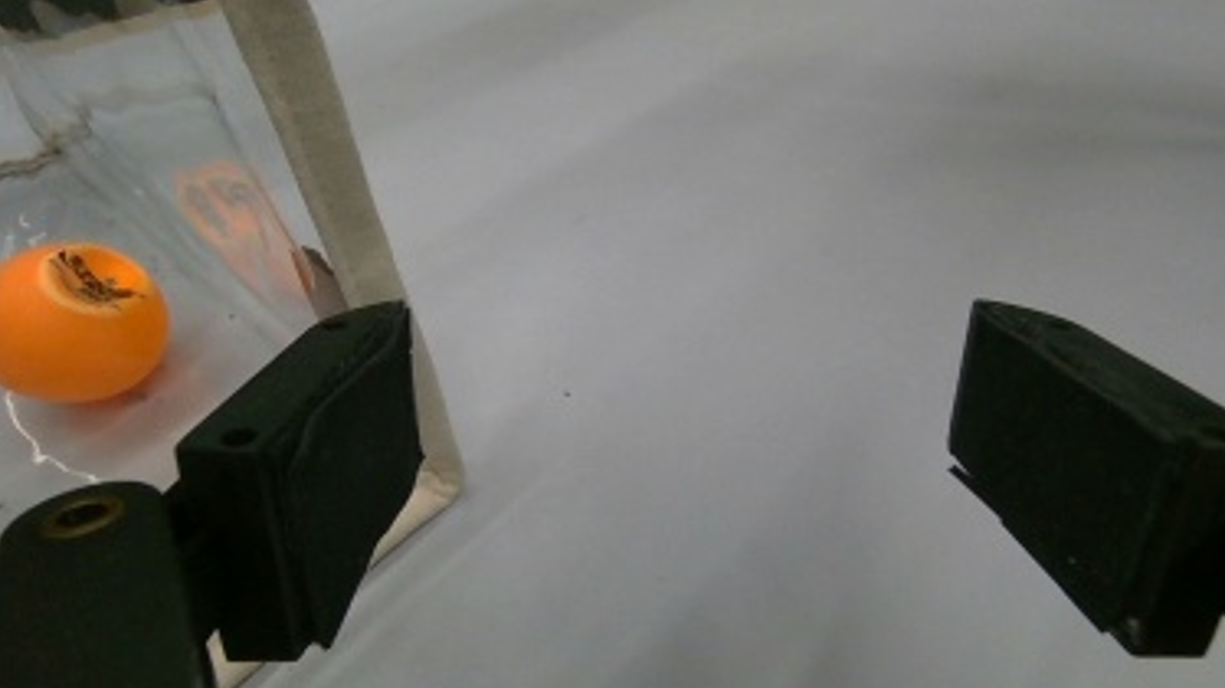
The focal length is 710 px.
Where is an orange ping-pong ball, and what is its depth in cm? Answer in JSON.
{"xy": [67, 303], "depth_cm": 16.1}
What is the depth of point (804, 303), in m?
0.21
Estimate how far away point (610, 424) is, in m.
0.18
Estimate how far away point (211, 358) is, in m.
0.20
